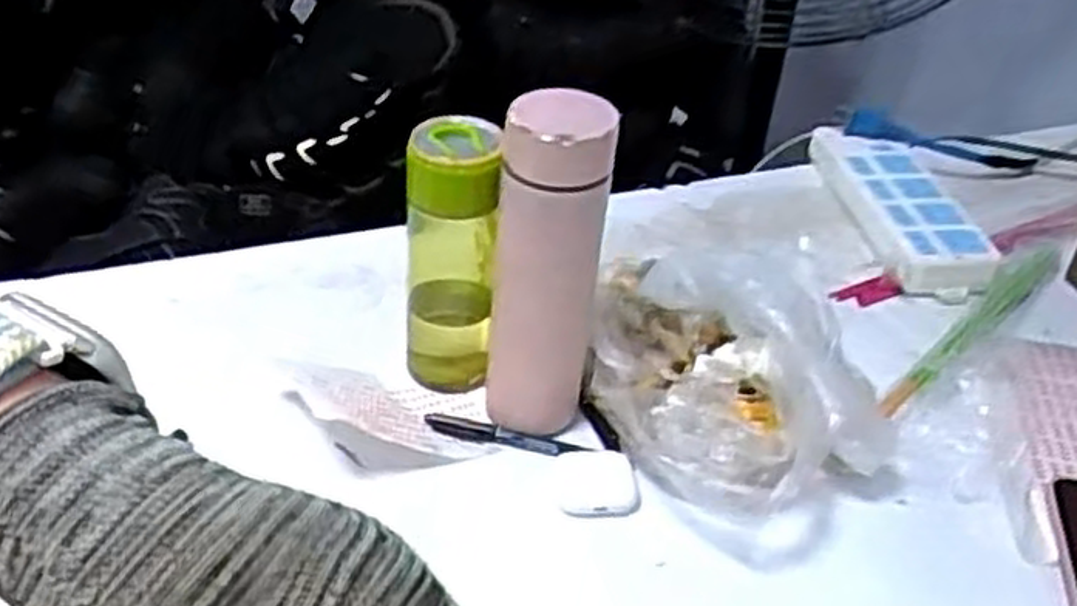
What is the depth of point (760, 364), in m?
0.667
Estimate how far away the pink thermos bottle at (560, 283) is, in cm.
69.8
